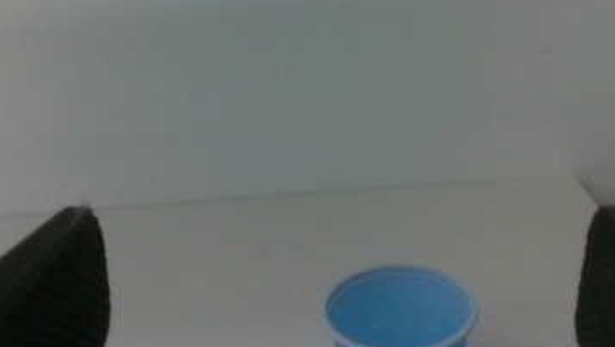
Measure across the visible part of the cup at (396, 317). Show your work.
Real size ≈ 7.2 cm
Edge pixels: (326, 317), (475, 317)
Apparent size = 475 - 326 = 149 px
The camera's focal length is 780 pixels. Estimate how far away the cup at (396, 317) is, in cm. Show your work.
Depth = focal length * real size / apparent size = 780 * 7.2 / 149 = 37.7 cm
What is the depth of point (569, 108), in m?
0.642
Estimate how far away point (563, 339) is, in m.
0.451
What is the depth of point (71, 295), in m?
0.103
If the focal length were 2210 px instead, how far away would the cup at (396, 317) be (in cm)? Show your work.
Depth = focal length * real size / apparent size = 2210 * 7.2 / 149 = 106.8 cm
